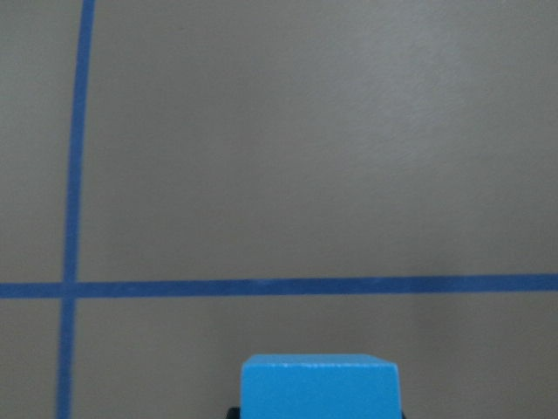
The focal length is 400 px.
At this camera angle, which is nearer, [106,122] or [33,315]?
[33,315]

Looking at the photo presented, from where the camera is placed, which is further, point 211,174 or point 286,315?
point 211,174

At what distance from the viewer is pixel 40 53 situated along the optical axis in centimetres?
29.4

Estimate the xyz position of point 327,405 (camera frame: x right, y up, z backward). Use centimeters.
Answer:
(1.5, -6.0, -12.3)

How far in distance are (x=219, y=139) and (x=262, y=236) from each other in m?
0.071

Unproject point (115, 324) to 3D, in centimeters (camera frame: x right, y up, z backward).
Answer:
(-10.0, -7.1, -24.6)

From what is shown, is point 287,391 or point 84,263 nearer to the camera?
point 287,391

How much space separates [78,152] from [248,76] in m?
0.127

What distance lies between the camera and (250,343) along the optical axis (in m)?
0.236

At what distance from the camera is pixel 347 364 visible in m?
0.128

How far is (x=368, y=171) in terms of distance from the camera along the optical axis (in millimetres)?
250

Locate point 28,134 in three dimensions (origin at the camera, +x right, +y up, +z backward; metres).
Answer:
(-0.175, 0.051, -0.280)

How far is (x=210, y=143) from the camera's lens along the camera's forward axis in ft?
0.867

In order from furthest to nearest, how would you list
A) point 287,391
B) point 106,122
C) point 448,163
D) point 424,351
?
1. point 106,122
2. point 448,163
3. point 424,351
4. point 287,391

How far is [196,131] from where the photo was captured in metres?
0.267

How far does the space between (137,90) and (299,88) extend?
11.2 cm

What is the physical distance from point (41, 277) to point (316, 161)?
0.191 meters

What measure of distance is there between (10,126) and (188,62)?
13.4cm

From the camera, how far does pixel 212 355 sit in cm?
23.7

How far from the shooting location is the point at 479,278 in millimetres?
230

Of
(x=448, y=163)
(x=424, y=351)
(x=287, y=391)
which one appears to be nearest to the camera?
(x=287, y=391)

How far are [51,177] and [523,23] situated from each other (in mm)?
330

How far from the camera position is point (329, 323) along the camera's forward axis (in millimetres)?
233
